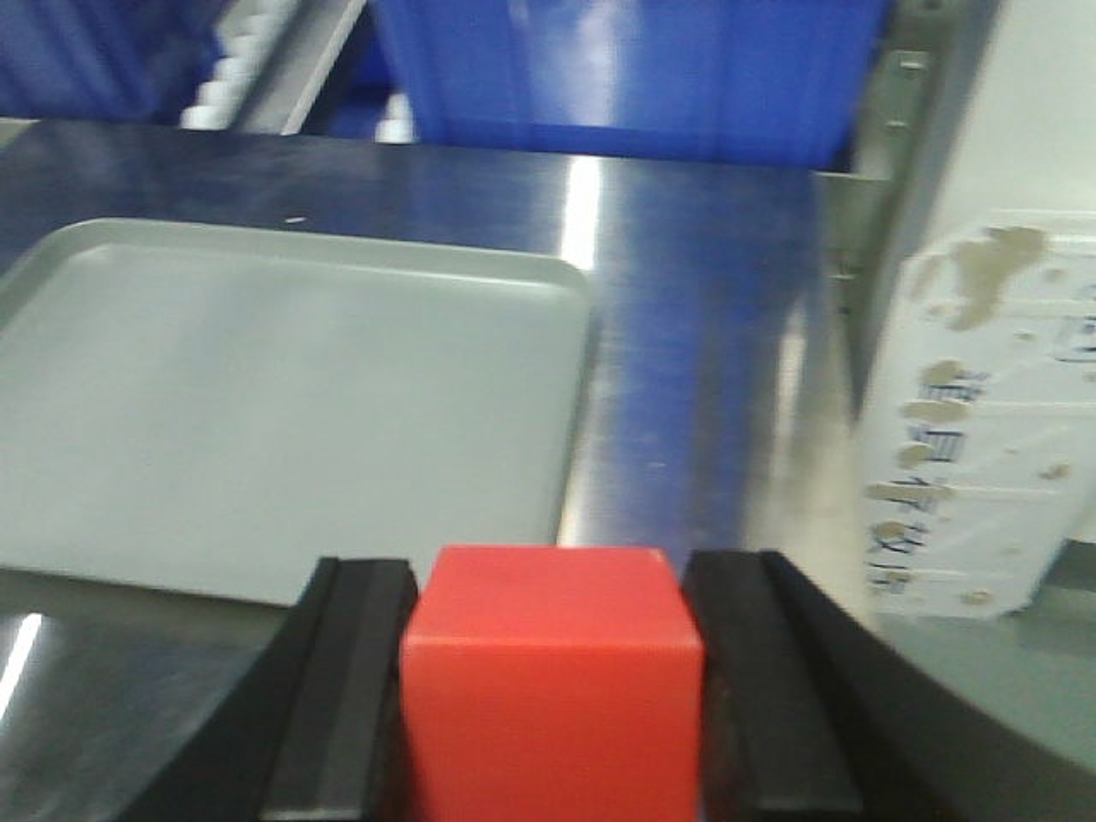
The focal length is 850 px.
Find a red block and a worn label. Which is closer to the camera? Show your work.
Red block: pixel (552, 694), depth ≈ 9.1 cm
Worn label: pixel (937, 411), depth ≈ 94.0 cm
Depths: 9.1 < 94.0
Closer to the camera: red block
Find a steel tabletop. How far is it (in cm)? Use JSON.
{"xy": [720, 343], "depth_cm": 45.2}
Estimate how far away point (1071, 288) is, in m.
0.83
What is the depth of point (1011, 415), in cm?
93.8
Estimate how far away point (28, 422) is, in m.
0.43
